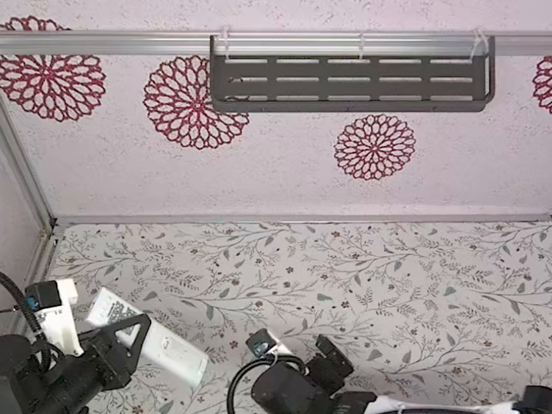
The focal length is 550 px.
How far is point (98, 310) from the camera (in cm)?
66.1
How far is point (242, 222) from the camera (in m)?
1.25
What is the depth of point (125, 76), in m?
1.01
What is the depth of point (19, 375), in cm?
51.1
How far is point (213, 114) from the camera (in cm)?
108.3
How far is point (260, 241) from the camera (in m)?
1.20
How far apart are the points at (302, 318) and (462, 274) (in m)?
0.35
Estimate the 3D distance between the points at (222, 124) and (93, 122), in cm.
25.6
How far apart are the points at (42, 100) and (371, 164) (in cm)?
67.0
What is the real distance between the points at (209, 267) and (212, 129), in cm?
28.4
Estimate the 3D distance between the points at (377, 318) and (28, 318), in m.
0.68
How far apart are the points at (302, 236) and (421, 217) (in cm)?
29.4
